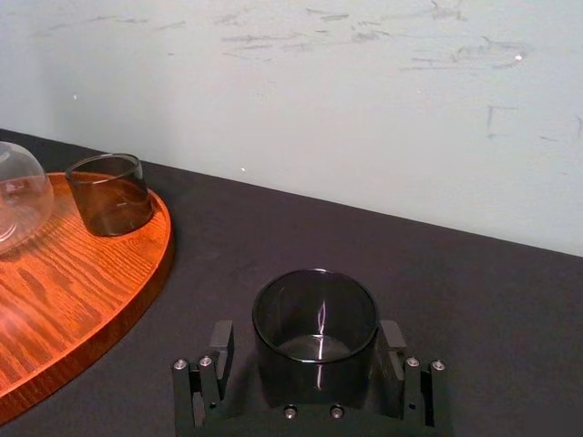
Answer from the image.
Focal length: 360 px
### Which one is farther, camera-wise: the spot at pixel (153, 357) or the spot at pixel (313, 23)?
The spot at pixel (313, 23).

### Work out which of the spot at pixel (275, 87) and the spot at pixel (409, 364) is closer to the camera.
The spot at pixel (409, 364).

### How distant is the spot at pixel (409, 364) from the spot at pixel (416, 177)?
Around 243 millimetres.

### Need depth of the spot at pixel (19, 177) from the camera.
Around 322 millimetres.

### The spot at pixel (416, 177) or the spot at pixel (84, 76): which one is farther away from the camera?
The spot at pixel (84, 76).

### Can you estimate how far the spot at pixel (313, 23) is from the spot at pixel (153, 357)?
Around 309 millimetres.

